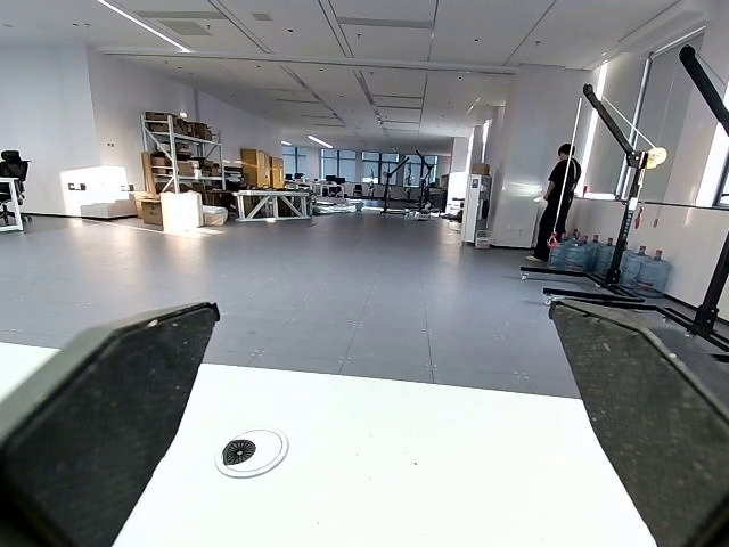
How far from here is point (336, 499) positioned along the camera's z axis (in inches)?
10.44

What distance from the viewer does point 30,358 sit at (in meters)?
0.421

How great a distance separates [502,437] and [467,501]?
3.63 inches

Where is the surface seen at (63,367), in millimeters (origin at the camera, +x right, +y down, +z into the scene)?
(-50, 12, 55)

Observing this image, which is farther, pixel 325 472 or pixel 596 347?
pixel 325 472

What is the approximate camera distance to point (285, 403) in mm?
369

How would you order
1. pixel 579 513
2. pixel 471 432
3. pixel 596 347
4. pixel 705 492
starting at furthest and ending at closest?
pixel 471 432
pixel 579 513
pixel 596 347
pixel 705 492

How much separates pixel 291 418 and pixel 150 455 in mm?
297

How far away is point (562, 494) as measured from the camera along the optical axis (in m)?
0.282

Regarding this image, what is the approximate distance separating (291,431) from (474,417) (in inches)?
7.43

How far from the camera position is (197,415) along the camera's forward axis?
1.132ft

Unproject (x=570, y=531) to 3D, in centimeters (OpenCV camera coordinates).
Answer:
(13.8, 17.5, 25.1)

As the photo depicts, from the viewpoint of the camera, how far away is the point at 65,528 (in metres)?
0.049

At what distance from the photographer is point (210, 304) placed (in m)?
0.094

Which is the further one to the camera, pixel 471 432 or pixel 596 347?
pixel 471 432

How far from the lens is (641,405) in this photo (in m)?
0.064

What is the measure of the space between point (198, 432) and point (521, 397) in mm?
347

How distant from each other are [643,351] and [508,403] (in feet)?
1.200

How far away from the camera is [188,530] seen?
23.5cm

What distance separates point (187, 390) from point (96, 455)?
0.091 feet

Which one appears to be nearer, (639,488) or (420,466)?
(639,488)

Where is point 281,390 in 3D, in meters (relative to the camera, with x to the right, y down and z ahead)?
(-0.111, 0.114, 0.393)

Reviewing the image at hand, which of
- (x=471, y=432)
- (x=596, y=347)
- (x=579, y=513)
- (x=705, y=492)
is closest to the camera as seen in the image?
(x=705, y=492)
